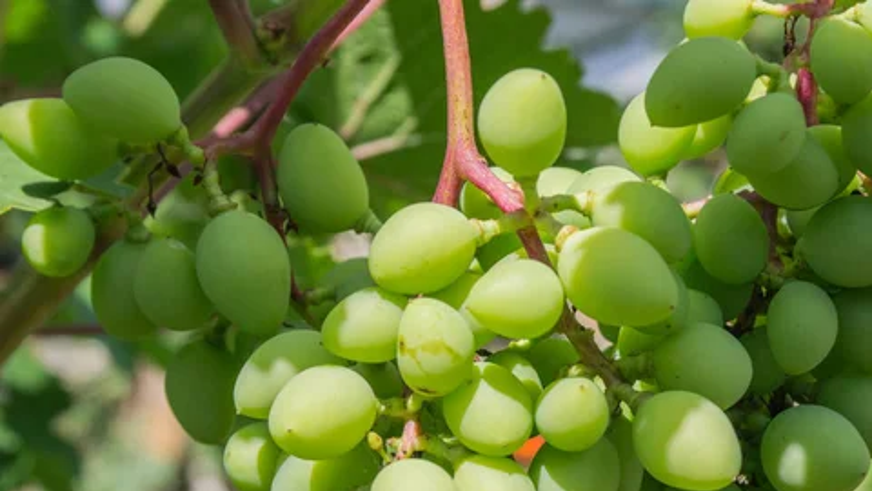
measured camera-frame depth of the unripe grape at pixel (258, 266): 32.1 centimetres.
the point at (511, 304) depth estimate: 30.5 centimetres.
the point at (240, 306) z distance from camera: 32.4 centimetres.
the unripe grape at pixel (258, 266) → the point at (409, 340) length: 3.4 centimetres.
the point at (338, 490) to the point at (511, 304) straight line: 4.7 centimetres.
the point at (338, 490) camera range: 32.2 centimetres.
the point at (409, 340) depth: 30.5 centimetres.
